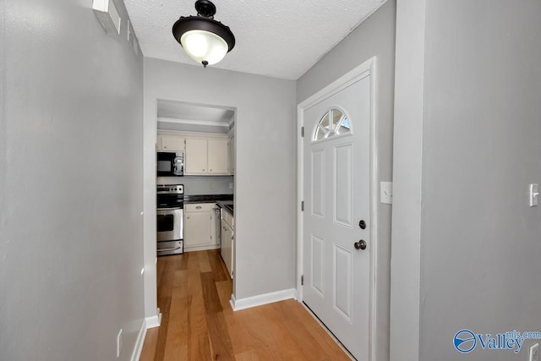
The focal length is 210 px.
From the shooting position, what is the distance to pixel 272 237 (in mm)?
2316

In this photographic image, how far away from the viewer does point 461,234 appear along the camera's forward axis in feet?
3.55

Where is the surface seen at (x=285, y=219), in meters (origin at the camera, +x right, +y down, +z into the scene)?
(0.16, 0.43, 2.36)

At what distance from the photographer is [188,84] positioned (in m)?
2.02

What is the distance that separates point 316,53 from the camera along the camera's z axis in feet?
6.14

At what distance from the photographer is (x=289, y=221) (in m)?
2.38

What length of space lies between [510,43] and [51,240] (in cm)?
222

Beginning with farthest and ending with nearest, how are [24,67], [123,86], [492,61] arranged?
[123,86], [492,61], [24,67]

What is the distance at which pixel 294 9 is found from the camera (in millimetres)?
1362

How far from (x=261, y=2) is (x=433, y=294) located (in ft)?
6.01

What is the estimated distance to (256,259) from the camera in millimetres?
2256

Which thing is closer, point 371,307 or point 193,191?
point 371,307

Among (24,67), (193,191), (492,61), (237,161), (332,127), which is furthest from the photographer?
(193,191)

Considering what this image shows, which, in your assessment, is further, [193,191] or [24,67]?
[193,191]

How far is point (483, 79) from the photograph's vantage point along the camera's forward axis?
43.3 inches

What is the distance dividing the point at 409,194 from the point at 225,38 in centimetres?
133

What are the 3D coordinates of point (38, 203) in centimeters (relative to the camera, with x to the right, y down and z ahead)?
(-64, 6, 59)

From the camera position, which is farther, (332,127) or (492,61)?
(332,127)

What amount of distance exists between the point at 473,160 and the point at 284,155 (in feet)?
5.04

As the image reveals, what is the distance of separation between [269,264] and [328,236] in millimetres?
787

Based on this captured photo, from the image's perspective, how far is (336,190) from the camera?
5.81 ft

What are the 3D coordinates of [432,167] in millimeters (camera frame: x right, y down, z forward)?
(748, -59, 993)

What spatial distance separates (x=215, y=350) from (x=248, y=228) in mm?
1007
